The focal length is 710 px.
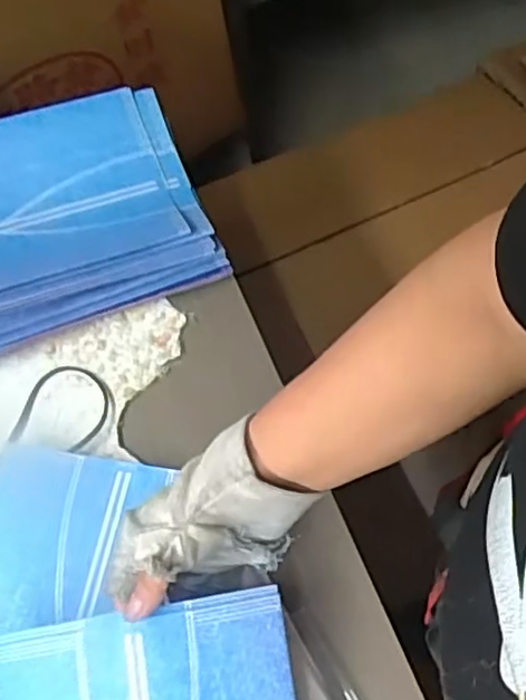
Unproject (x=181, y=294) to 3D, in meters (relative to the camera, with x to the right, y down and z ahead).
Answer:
(-0.074, -0.052, 0.703)

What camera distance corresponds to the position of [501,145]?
3.666ft

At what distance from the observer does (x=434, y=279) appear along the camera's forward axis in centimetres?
37.3

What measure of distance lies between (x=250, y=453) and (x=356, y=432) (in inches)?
2.89

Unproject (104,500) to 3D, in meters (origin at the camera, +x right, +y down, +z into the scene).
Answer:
(-0.125, 0.124, 0.592)

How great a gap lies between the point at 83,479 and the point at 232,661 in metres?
0.21

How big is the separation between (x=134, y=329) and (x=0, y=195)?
191 mm

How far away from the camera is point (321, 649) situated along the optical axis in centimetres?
54.3

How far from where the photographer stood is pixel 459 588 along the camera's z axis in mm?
380

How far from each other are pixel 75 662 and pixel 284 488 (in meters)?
0.19

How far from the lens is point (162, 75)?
120.3 centimetres

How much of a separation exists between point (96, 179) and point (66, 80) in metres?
0.29

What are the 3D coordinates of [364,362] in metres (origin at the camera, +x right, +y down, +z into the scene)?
(0.060, 0.008, 0.404)

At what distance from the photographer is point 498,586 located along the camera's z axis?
8.61 inches

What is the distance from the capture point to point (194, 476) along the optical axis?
0.47 m

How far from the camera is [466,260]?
1.180 feet

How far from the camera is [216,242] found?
0.69m

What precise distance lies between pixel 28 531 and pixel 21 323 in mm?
187
